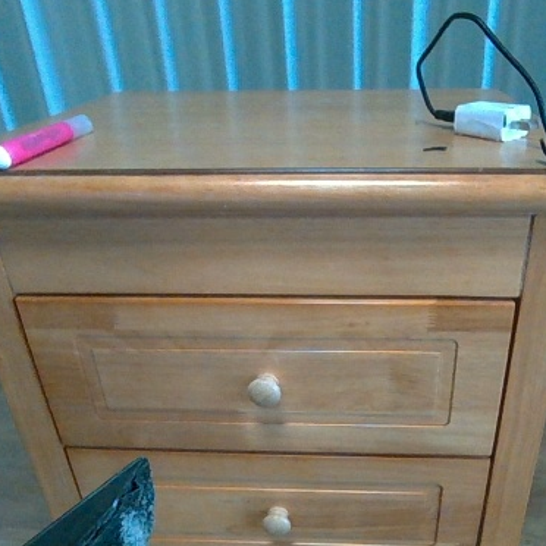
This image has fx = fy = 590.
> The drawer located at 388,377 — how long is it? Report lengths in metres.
roughly 0.370 m
